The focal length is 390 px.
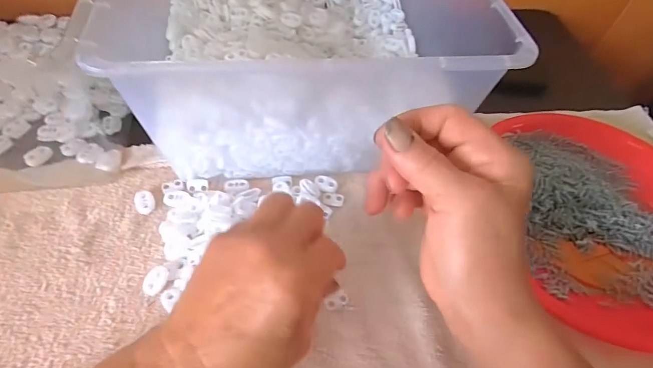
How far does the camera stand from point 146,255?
314mm

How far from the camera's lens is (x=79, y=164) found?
355 mm

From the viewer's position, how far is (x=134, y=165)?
359 millimetres

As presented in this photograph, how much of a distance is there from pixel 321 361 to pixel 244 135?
0.178 meters

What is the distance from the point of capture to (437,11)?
45.0 centimetres

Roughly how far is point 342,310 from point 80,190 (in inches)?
9.86

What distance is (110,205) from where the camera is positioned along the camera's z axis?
33.8 cm

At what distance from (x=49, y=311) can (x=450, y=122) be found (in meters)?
0.307

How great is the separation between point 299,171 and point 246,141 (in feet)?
0.214

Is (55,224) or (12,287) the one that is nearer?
(12,287)

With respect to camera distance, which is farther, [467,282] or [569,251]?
[569,251]

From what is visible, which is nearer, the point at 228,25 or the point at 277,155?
the point at 277,155

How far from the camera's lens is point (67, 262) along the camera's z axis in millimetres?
305

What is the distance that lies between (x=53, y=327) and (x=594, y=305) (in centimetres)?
40.8

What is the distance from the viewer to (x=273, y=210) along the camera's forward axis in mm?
243

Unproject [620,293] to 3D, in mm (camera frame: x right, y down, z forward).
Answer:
(241, 89, 318)

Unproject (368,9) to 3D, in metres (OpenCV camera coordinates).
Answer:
(0.052, -0.212, 0.474)

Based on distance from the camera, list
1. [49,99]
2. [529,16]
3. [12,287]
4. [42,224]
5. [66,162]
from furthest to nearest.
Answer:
[529,16] > [49,99] > [66,162] > [42,224] > [12,287]

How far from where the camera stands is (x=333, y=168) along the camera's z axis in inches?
14.21

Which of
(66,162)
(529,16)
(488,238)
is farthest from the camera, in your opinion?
(529,16)

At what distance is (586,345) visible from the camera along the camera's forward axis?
28.6 cm

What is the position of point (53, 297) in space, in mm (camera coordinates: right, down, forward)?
(-203, 84, 289)
